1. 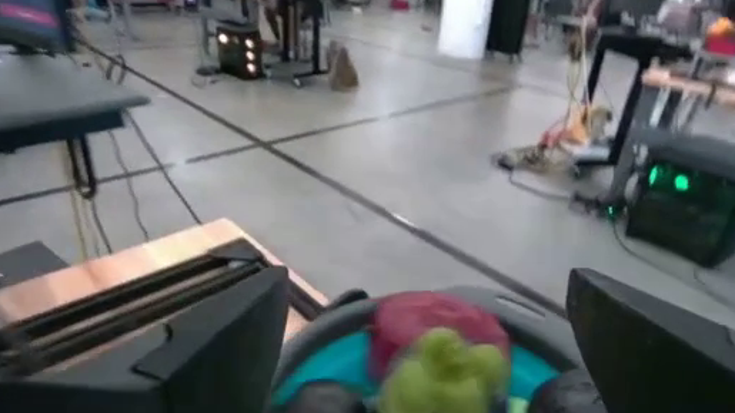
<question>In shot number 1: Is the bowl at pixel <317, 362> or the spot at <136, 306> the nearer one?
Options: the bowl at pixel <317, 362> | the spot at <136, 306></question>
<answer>the bowl at pixel <317, 362></answer>
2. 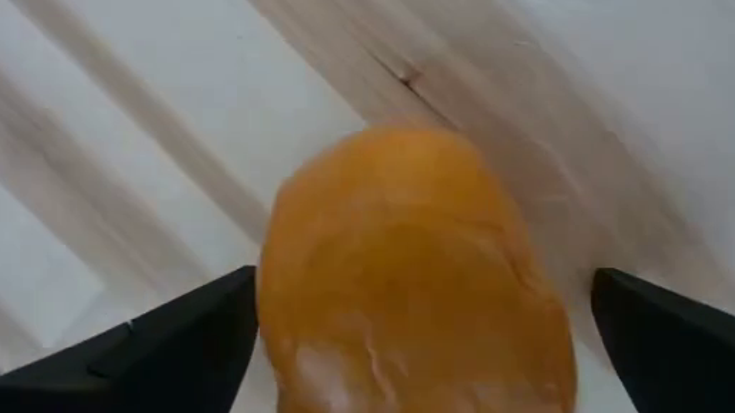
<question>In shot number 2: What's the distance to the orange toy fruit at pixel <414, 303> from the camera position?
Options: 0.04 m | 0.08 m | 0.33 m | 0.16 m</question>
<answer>0.08 m</answer>
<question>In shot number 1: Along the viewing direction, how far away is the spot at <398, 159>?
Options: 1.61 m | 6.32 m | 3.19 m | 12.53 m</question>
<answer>3.19 m</answer>
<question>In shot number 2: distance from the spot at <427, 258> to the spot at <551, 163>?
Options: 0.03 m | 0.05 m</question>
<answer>0.05 m</answer>
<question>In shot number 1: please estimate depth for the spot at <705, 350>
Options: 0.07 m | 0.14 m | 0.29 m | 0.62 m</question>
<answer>0.07 m</answer>
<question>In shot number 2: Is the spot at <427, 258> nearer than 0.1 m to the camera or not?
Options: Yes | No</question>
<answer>Yes</answer>
